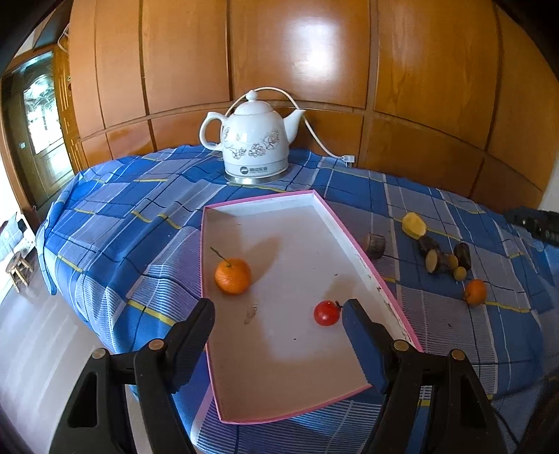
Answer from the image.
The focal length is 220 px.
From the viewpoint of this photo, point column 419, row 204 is 401 millimetres away.
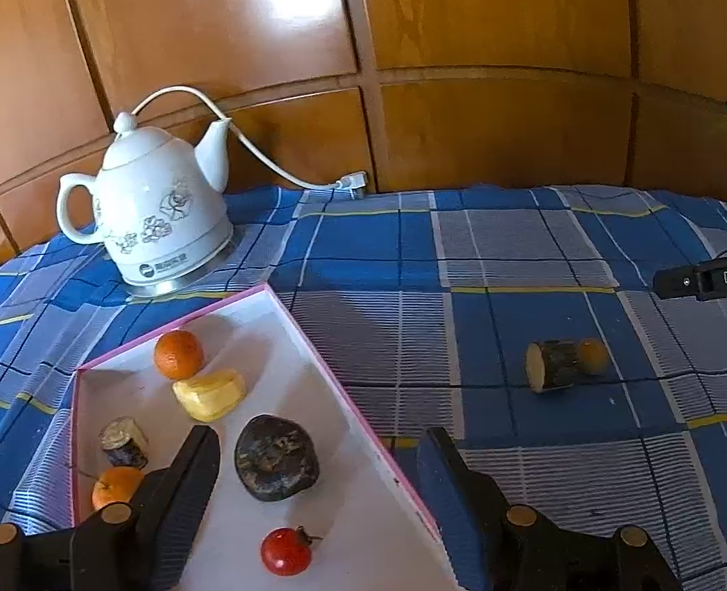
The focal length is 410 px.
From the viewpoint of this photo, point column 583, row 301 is 330 millimetres away.
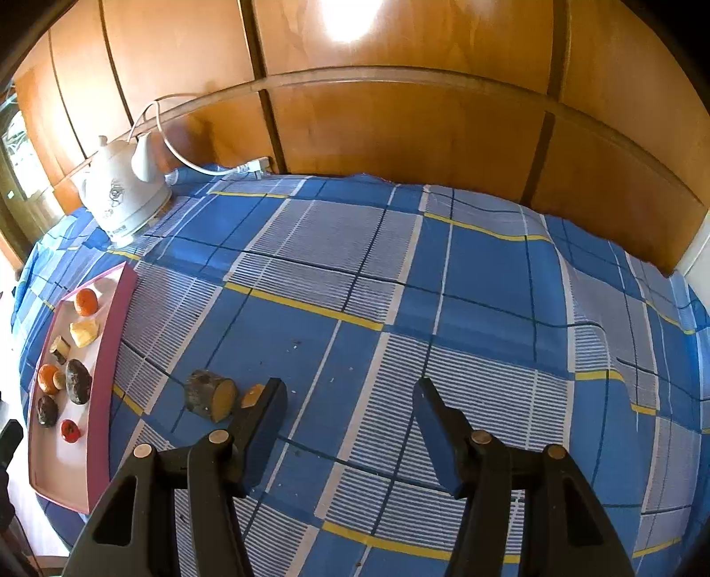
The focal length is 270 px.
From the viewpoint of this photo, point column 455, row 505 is 136 millimetres away.
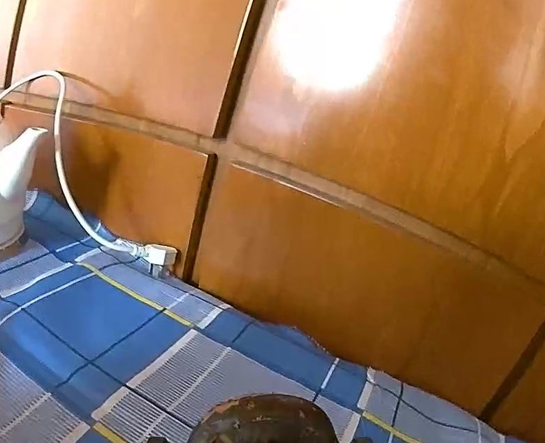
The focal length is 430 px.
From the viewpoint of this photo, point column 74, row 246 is 485 millimetres away.
